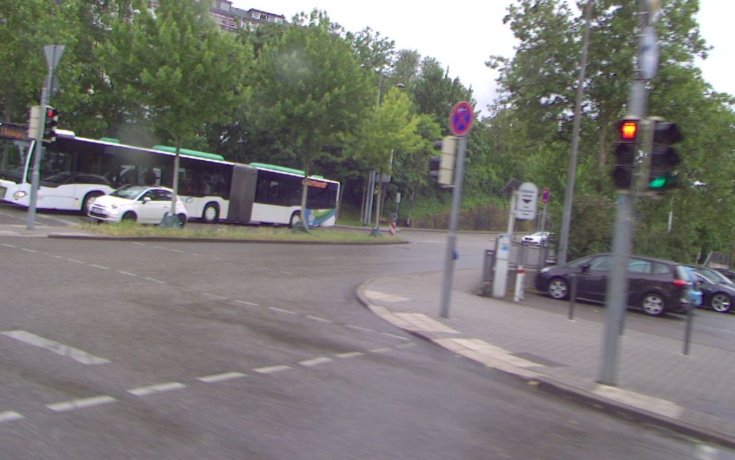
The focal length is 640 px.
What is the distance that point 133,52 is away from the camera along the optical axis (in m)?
20.3

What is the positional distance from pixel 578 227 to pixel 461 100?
13679mm

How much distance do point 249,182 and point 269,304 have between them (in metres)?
20.9

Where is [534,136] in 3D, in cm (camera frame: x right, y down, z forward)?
(681, -364, 2565)

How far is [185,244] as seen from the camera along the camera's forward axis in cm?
1897

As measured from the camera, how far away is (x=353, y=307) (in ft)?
37.9

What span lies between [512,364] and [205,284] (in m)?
6.28

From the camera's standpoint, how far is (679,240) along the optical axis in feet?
121

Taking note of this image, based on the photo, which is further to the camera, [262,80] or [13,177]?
[262,80]

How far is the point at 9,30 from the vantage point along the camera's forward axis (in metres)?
24.3

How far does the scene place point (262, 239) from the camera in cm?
2314

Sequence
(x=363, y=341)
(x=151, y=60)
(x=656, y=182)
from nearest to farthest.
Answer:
(x=656, y=182) < (x=363, y=341) < (x=151, y=60)

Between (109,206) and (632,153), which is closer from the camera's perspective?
(632,153)

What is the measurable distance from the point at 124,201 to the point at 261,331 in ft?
51.1

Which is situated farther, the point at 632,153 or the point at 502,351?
the point at 502,351

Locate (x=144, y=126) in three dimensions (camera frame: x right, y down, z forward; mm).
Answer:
(-14982, -6670, 43334)

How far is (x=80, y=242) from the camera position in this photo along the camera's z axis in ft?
53.0

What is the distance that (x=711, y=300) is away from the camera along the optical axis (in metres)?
22.9

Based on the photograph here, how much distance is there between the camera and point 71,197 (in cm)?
2355

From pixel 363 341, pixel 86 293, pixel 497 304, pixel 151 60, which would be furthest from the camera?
pixel 151 60

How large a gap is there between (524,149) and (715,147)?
482 inches

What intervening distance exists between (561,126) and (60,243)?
19.3m

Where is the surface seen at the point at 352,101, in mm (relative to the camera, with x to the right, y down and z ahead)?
(-621, -5209, 27008)
